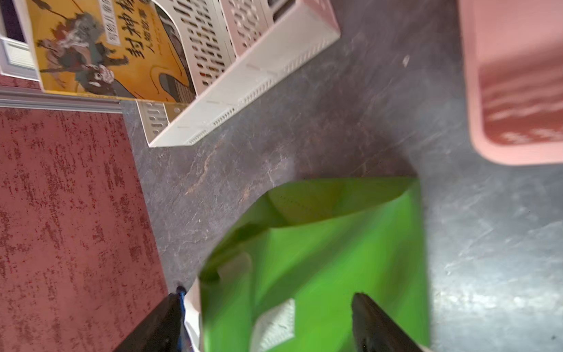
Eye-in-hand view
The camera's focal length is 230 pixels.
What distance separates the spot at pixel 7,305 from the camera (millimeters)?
~413 mm
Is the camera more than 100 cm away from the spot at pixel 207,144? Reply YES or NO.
NO
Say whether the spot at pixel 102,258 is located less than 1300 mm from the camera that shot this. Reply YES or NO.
YES
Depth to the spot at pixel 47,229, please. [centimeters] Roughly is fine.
~49 cm
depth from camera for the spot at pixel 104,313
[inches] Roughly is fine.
~21 in
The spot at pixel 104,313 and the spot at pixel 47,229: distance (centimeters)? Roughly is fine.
~23 cm
